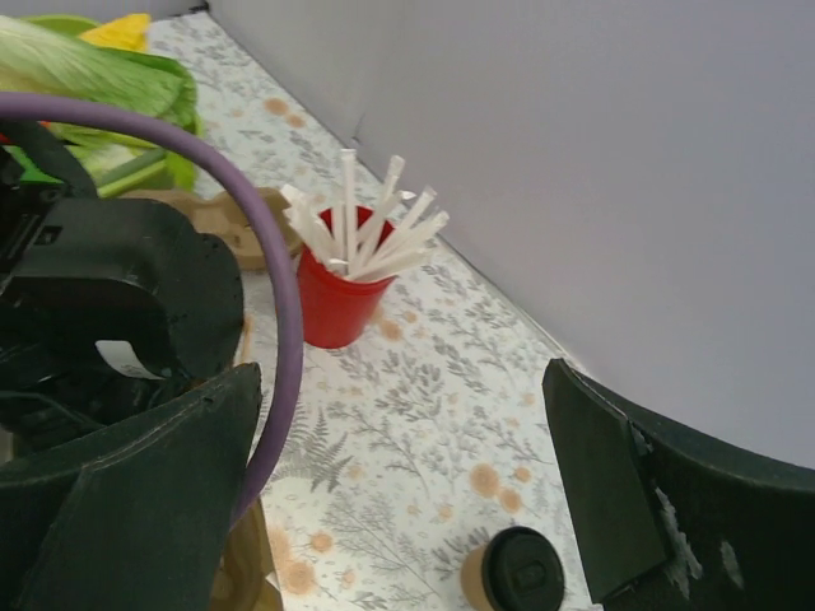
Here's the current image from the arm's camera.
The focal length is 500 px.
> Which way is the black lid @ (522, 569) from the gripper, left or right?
Right.
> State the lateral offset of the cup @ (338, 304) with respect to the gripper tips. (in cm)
Left 7.5 centimetres.
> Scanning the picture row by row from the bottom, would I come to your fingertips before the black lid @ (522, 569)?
No.
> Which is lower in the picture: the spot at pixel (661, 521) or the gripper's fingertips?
The spot at pixel (661, 521).
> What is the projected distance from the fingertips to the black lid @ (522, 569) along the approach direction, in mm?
Approx. 34 millimetres.
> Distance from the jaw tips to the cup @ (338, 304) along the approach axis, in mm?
Approx. 269 millimetres.
